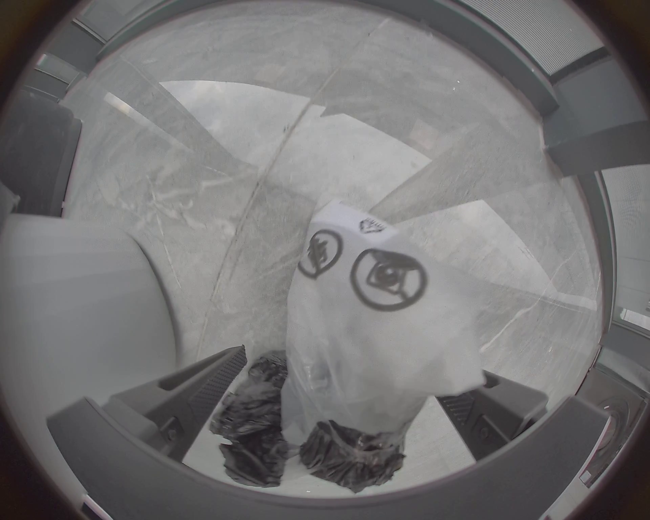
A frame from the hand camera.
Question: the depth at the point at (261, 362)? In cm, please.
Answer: Maybe 12.6 cm.

